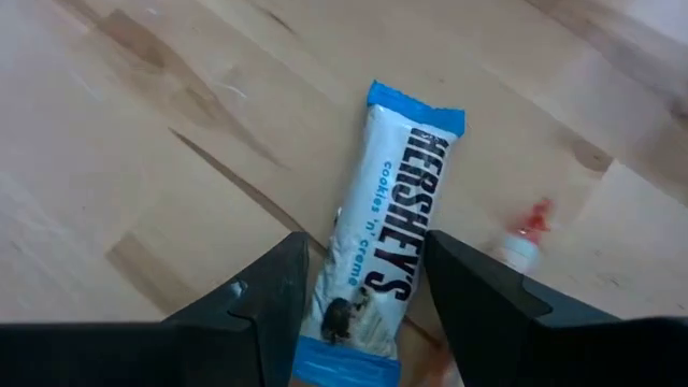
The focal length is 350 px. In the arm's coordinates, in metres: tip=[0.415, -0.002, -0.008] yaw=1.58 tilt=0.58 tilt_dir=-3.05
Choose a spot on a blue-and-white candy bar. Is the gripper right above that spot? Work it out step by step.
Blue-and-white candy bar: pixel (392, 253)
Going straight down, the gripper lands at: (375, 250)
Error right in the image ≈ 0.004 m
Error up in the image ≈ -0.001 m
Image right, in the arm's axes = (cos(yaw), sin(yaw)) = (cos(1.58), sin(1.58)) = (-0.009, 1.000)
Image up, in the arm's axes = (-sin(yaw), cos(yaw)) = (-1.000, -0.009)
Move = error right × image right + error up × image up = 0.004 × (-0.009, 1.000) + (-0.001) × (-1.000, -0.009) = (0.001, 0.004) m
New position = tip + move = (0.415, -0.002) + (0.001, 0.004) = (0.416, 0.002) m
Distance to move = √(0.001² + 0.004²) = 0.004 m
Lined up (within 0.02 m)? 0.004 < 0.02, so yes
